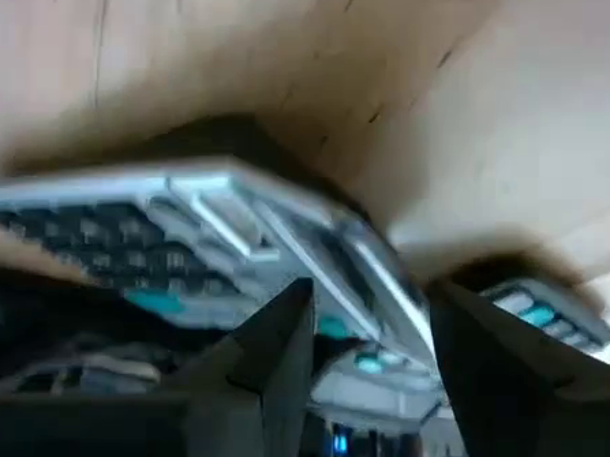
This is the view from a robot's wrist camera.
**Question:** Where along the depth axis is point (19, 156), counting from the camera? Tell me briefly.
**Answer:** 14.2 centimetres.

**Question:** Where along the depth axis is point (89, 318), counting from the camera? Tell me briefly.
**Answer:** 23.0 centimetres.

**Question:** Where along the depth axis is point (452, 53), counting from the camera? Tell me briefly.
**Answer:** 9.8 centimetres.

**Question:** Where along the depth axis is point (190, 2), counting from the camera? Tell me briefly.
**Answer:** 9.4 centimetres.

**Question:** Where along the depth axis is point (366, 102), counting from the camera? Tell me briefly.
**Answer:** 11.3 centimetres.

